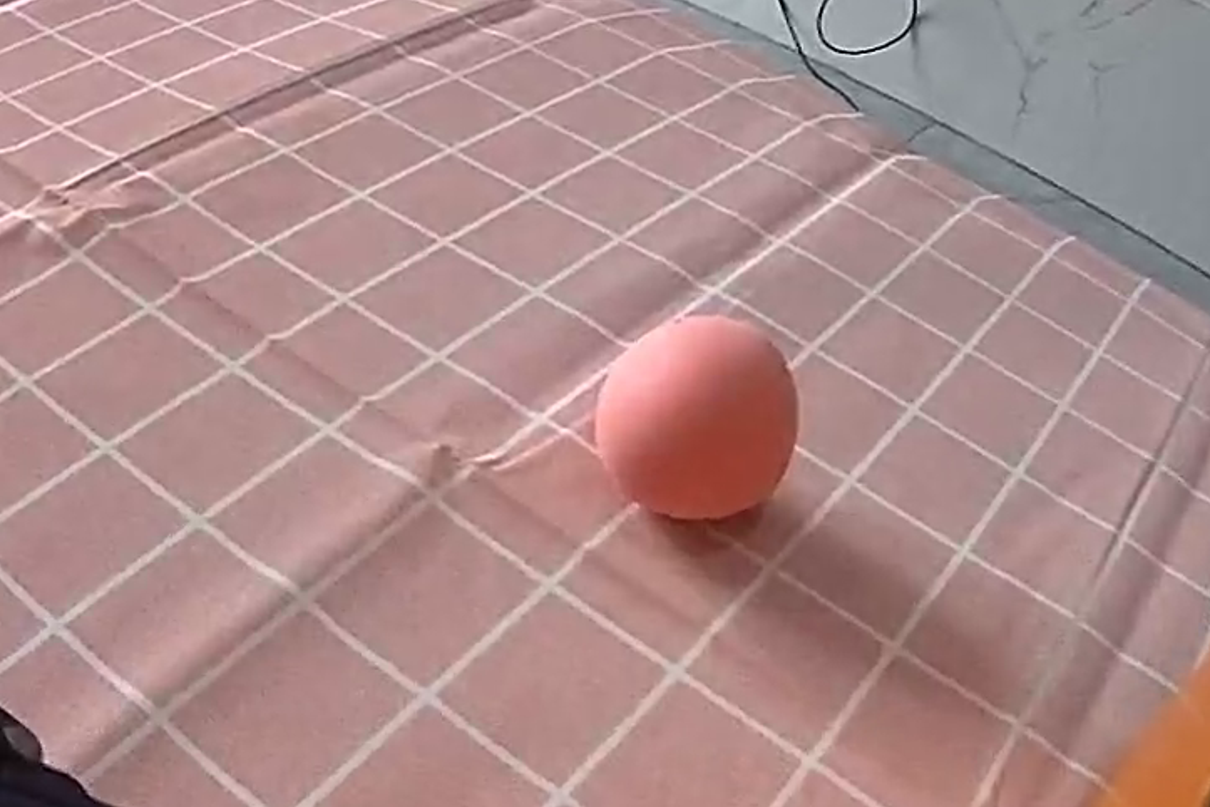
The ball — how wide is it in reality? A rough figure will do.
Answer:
Somewhere near 51 millimetres.
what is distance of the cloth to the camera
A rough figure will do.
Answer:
367 millimetres from the camera.
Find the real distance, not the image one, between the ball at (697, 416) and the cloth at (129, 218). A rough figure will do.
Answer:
Roughly 204 millimetres.
